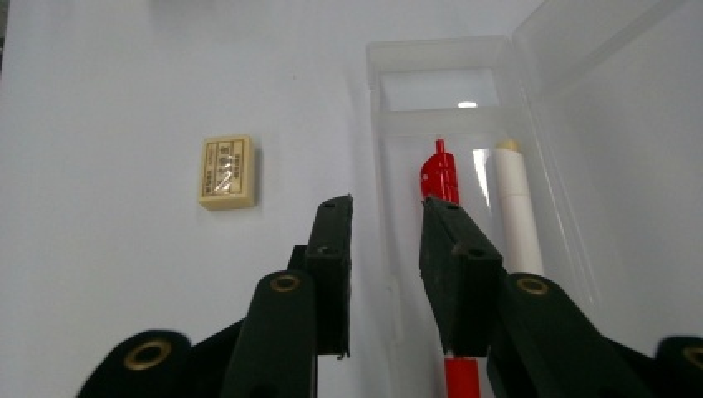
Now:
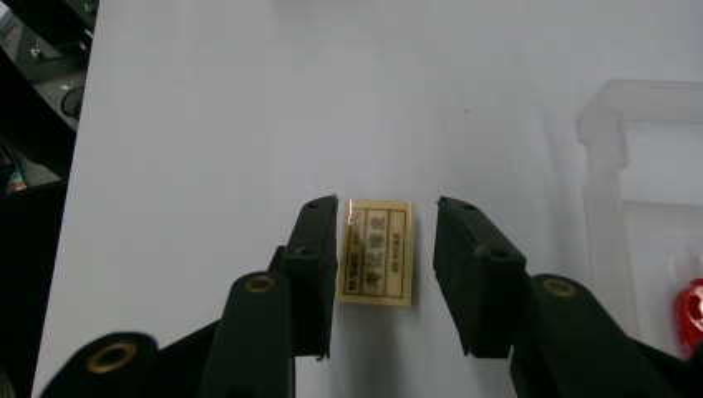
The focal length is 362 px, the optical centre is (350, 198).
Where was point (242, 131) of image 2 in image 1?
[133, 108]
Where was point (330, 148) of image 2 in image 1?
[199, 112]
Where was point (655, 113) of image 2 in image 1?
[413, 66]
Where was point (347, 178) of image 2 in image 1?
[211, 131]
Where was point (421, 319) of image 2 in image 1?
[264, 212]
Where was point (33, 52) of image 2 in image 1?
out of view
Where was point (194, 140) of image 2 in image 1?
[95, 118]
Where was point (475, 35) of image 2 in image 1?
[302, 28]
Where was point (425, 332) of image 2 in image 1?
[266, 220]
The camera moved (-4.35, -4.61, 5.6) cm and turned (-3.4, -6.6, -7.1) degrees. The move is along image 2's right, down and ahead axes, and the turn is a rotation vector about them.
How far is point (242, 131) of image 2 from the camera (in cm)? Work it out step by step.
Match in image 1: (133, 108)
Lens distortion: small
Without the rotation = (133, 108) rotated by (3.4, 6.6, 7.1) degrees = (196, 68)
Shift in y = 68 - 131 = -63 px
Pixels from centre = 68 - 198 = -130 px
Depth = (focal length × move down - pixels from centre × move ahead) / shift = (362 × (-4.61) - (-130) × 5.6) / (-63) = (-1668.82 - (-728)) / (-63) = -940.82 / (-63) = 14.9 cm
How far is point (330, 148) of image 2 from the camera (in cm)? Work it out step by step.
Match in image 1: (199, 112)
Lens distortion: small
Without the rotation = (199, 112) rotated by (3.4, 6.6, 7.1) degrees = (256, 78)
Shift in x = 256 - 330 = -74 px
Pixels from centre = 256 - 350 = -94 px
Depth = (focal length × move right - pixels from centre × move ahead) / shift = (362 × (-4.35) - (-94) × 5.6) / (-74) = (-1574.7 - (-526.4)) / (-74) = -1048.3 / (-74) = 14.2 cm
